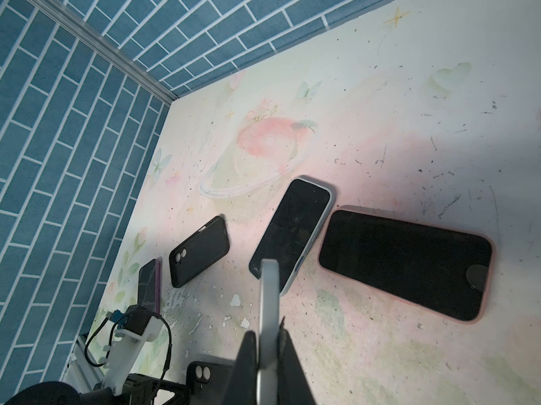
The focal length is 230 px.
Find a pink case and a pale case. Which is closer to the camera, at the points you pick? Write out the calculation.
Pink case: pixel (404, 262), depth: about 22.5 cm
Pale case: pixel (292, 232), depth: about 31.1 cm
Depths: 22.5 < 31.1
Answer: pink case
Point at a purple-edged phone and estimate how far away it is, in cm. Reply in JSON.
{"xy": [149, 280], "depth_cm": 49.0}
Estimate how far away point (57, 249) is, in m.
0.59
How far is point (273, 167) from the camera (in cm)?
38.6
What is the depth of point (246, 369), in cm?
7.1
